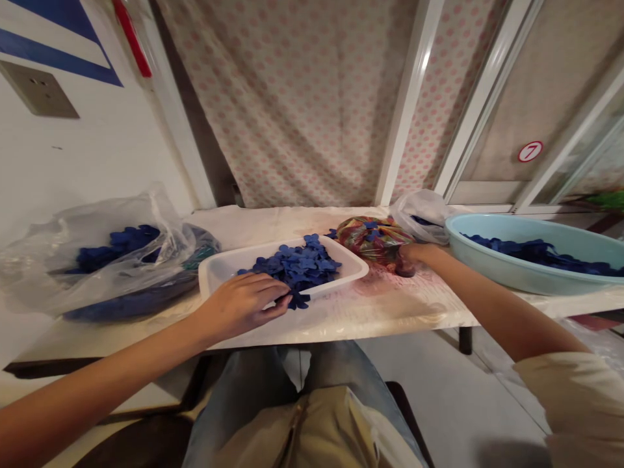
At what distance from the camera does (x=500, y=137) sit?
2.823 ft

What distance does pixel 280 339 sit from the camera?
12.43 inches

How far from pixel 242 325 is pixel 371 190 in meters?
0.944

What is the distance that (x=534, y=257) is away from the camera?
427 mm

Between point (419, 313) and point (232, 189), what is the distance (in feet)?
3.006

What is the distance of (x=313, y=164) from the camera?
3.077 feet

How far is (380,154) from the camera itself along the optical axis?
0.872m

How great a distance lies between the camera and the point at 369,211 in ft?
2.885

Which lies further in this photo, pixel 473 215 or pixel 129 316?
pixel 473 215

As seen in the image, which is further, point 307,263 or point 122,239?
point 122,239

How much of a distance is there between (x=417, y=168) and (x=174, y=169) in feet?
3.325

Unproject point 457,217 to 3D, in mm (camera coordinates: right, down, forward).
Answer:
(381, -56, 507)

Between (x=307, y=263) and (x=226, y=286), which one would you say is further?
(x=307, y=263)

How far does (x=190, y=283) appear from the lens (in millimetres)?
390

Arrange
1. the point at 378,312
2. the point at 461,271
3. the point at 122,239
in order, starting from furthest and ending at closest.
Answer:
the point at 122,239 → the point at 378,312 → the point at 461,271

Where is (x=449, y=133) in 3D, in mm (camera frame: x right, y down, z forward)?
(593, -576, 839)

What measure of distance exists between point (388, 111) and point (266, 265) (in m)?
0.878

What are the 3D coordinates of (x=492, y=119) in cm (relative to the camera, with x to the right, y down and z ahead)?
(75.8, -63.4, 80.0)

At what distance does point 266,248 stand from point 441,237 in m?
0.469

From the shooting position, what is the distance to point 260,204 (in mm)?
1049

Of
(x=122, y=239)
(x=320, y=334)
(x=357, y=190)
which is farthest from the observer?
(x=357, y=190)

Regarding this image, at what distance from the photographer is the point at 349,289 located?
410 millimetres

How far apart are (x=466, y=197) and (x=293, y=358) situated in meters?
2.240
